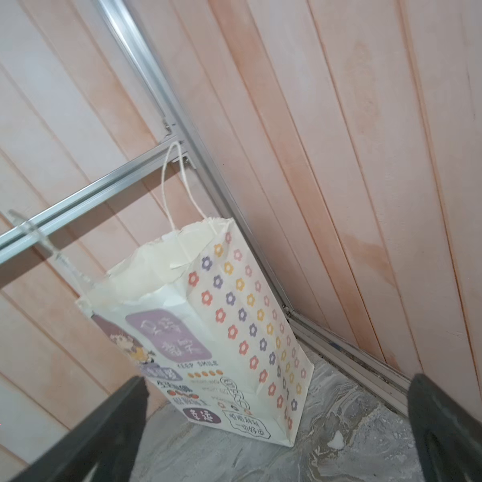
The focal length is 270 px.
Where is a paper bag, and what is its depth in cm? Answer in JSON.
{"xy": [226, 333], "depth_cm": 28.4}
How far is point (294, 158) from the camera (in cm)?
30.7
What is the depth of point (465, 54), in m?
0.146
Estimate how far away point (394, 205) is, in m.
0.238
